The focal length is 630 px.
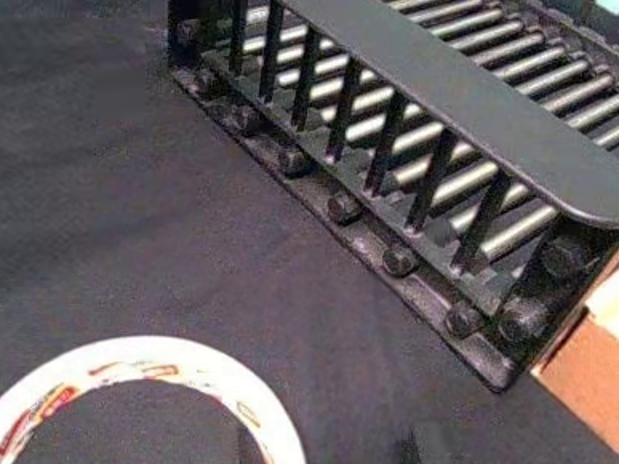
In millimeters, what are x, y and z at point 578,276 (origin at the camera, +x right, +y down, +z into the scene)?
(73, 12, 172)

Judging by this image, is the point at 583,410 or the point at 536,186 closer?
the point at 536,186

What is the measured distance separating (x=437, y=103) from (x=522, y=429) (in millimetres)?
109

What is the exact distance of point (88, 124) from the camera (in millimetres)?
276

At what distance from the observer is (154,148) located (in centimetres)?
27.2

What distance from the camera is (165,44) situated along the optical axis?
0.332 meters

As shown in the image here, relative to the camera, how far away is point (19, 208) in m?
0.236

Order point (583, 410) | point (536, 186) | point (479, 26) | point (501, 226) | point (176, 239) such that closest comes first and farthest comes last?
1. point (536, 186)
2. point (583, 410)
3. point (176, 239)
4. point (501, 226)
5. point (479, 26)

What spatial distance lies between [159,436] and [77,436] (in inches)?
0.90

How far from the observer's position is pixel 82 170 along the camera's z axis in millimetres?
255

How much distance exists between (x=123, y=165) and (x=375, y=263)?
0.365ft

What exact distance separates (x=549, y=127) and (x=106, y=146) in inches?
7.11

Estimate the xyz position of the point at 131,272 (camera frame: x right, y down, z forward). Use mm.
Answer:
(-63, 15, 222)

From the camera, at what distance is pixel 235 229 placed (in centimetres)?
24.5

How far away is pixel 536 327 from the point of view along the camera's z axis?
18.8 cm

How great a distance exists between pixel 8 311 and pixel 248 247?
0.086 metres

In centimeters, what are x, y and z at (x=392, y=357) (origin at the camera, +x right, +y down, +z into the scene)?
(2.8, 4.3, 21.4)

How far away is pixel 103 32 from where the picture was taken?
332mm

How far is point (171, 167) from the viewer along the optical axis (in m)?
0.265

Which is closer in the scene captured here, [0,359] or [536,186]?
[536,186]

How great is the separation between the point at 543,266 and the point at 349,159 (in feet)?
0.313

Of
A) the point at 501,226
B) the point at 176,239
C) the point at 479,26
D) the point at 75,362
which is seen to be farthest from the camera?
the point at 479,26
